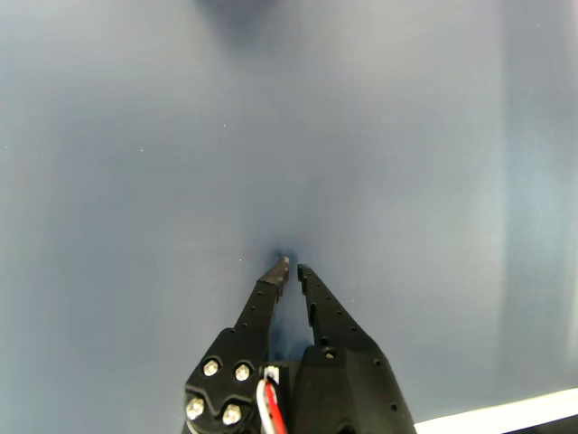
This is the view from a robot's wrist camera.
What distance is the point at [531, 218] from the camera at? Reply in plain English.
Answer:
Looking through the camera, the point at [531, 218] is about 15.9 cm away.
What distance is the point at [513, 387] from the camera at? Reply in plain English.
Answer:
Looking through the camera, the point at [513, 387] is about 16.3 cm away.
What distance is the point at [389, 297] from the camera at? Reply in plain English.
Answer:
Looking through the camera, the point at [389, 297] is about 15.9 cm away.
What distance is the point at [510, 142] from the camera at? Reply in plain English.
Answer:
Looking through the camera, the point at [510, 142] is about 15.8 cm away.
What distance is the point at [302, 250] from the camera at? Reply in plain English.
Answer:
Looking through the camera, the point at [302, 250] is about 15.7 cm away.
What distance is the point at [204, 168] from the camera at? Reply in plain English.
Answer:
Looking through the camera, the point at [204, 168] is about 15.4 cm away.
